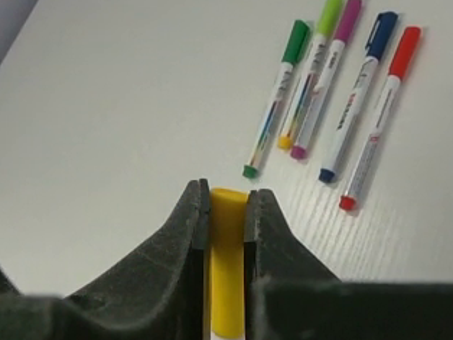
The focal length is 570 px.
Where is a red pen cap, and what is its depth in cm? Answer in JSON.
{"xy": [408, 43], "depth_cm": 40.5}
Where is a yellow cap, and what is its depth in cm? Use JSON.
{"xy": [228, 205], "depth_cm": 14.0}
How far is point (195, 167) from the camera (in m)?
0.468
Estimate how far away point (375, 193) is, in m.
0.372
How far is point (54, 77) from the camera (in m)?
0.656
